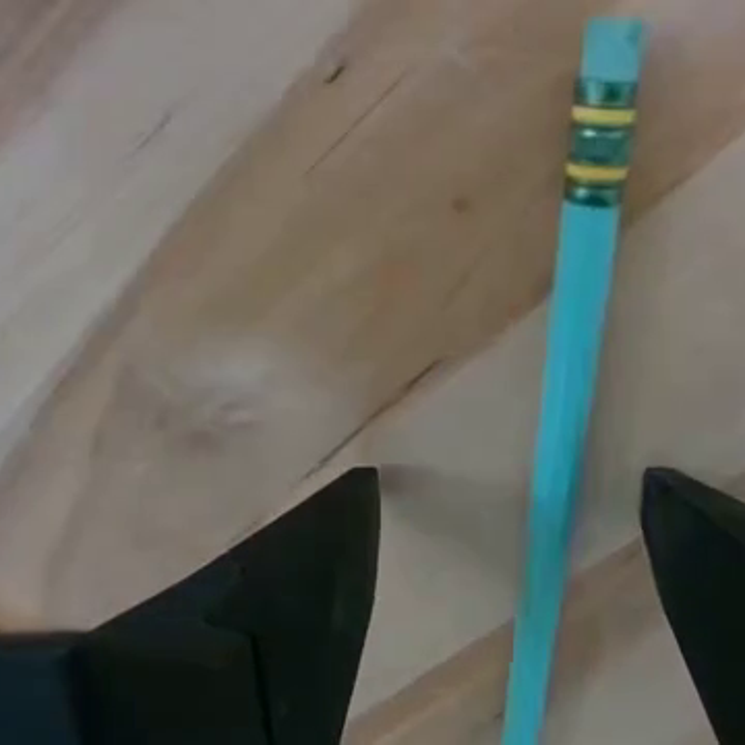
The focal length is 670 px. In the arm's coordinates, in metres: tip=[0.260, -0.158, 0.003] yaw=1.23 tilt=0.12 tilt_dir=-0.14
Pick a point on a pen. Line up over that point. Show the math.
Pen: pixel (568, 394)
Going straight down, the gripper lands at: (504, 437)
Error right in the picture ~ 0.009 m
Error up in the picture ~ 0.015 m
Picture right, in the arm's axes = (cos(yaw), sin(yaw)) = (cos(1.23), sin(1.23)) = (0.334, 0.942)
Picture up, in the arm's axes = (-sin(yaw), cos(yaw)) = (-0.942, 0.334)
Move = error right * picture right + error up * picture up = 0.009 * (0.334, 0.942) + 0.015 * (-0.942, 0.334) = (-0.011, 0.013) m
Target = tip + move = (0.260, -0.158) + (-0.011, 0.013) = (0.249, -0.145) m
Length of the move = sqrt((-0.011)**2 + 0.013**2) = 0.017 m
Lined up to begin with (within 0.02 m)? 0.017 < 0.02, so yes
